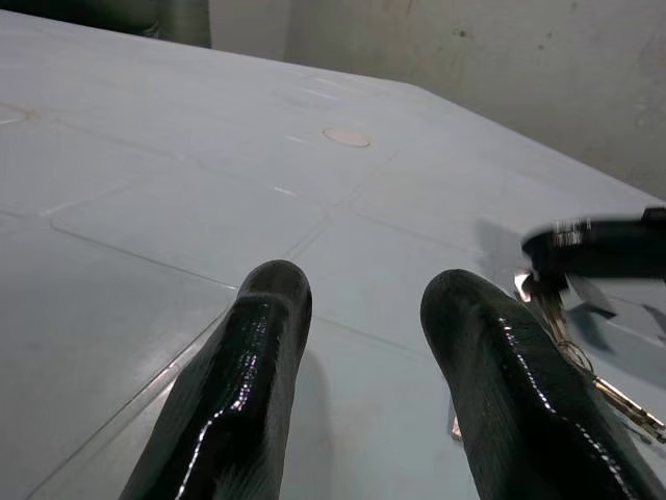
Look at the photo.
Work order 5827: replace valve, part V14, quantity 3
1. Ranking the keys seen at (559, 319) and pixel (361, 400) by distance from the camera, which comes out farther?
The keys seen at (559, 319)
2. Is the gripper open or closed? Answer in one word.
Open
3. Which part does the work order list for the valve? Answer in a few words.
Part V14
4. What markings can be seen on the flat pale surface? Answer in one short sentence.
It has thin straight lines running across it and a small pale oval spot.
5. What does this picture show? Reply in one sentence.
Two glossy black gripper fingers reach over a pale grey surface, with some metal keys and a blurry dark object at the right.
